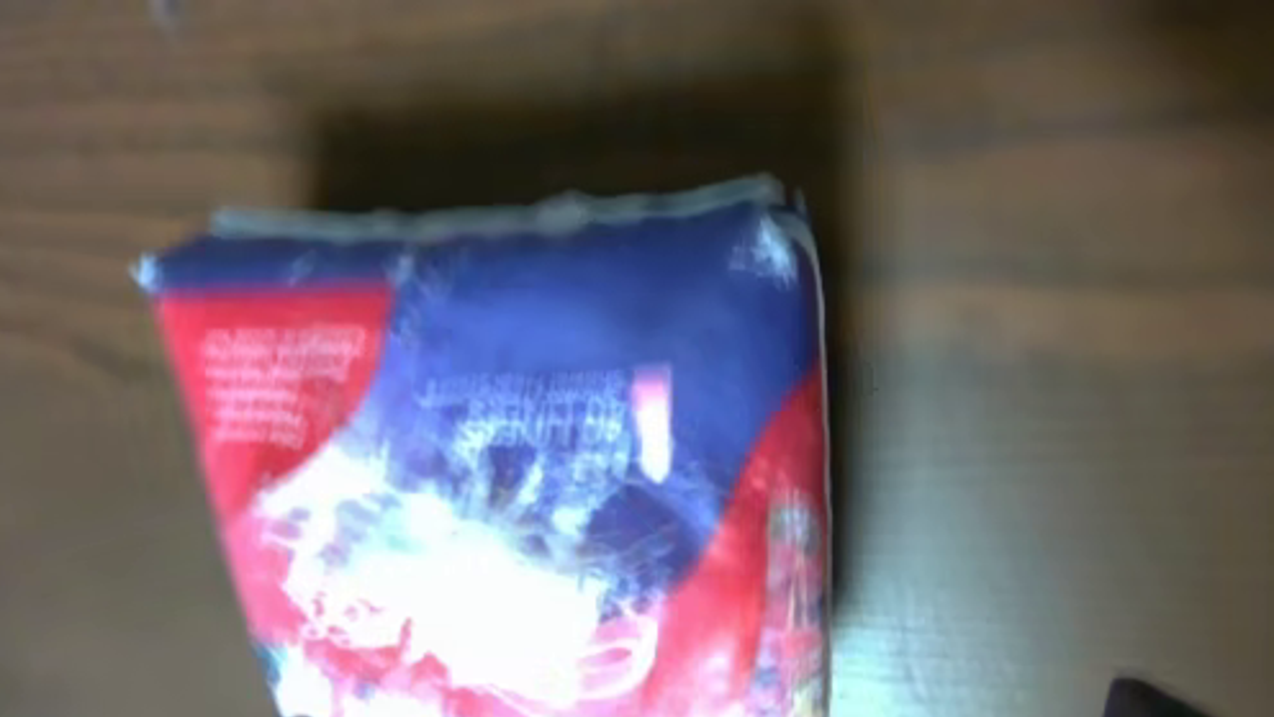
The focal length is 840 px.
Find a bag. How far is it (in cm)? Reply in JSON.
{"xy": [502, 389], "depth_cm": 14.9}
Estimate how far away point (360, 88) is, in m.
0.19
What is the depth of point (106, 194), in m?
0.22
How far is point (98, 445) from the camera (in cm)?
24.8
